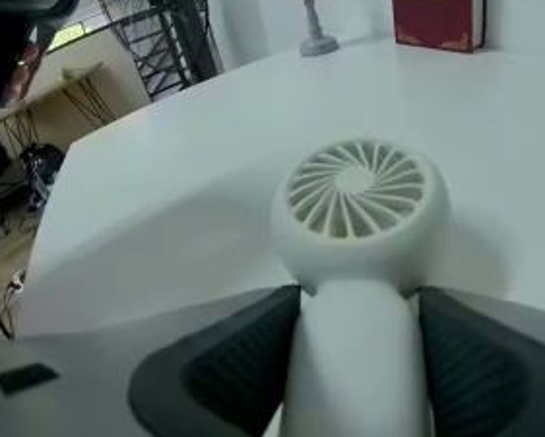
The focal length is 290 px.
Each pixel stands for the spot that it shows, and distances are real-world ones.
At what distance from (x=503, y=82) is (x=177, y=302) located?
0.347 metres

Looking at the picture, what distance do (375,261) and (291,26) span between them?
2.905 ft

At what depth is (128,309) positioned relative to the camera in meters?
0.182

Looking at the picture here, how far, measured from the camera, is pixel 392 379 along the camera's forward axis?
0.085m

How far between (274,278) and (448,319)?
0.097m

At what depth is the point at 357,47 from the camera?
436 millimetres

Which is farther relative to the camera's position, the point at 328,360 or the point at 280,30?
the point at 280,30

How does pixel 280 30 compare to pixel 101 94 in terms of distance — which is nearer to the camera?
pixel 280 30

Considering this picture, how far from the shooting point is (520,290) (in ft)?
0.344

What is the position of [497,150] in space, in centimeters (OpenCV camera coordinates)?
(15.9, -4.2, 16.4)

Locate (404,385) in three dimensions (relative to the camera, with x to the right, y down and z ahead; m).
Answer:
(0.037, 0.054, 0.084)

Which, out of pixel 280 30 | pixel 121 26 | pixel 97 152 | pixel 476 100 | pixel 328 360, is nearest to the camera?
pixel 328 360

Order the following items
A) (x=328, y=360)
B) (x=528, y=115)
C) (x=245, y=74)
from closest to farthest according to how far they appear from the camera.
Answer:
(x=328, y=360) → (x=528, y=115) → (x=245, y=74)

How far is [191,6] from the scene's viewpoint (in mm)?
1083

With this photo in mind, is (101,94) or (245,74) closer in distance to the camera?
(245,74)

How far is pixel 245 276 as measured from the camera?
0.563ft

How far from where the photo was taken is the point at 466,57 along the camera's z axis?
0.287m

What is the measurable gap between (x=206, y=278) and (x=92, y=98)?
2.688 m

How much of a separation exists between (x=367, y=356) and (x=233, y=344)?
40 mm

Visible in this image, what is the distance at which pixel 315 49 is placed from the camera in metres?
0.459

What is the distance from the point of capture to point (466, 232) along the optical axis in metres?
0.137

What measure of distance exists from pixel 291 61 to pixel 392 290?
48.0 cm

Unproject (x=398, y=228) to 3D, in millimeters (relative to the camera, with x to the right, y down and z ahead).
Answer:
(43, 5, 97)
